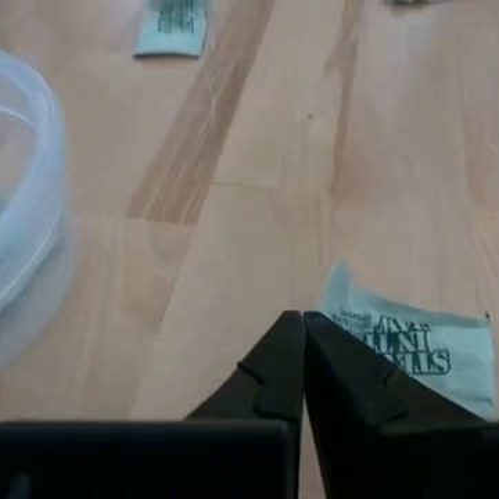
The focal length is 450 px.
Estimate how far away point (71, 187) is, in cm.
17.4
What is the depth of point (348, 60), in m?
0.211
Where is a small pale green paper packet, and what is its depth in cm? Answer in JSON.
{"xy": [175, 25], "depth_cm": 23.2}
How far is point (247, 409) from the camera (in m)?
0.061
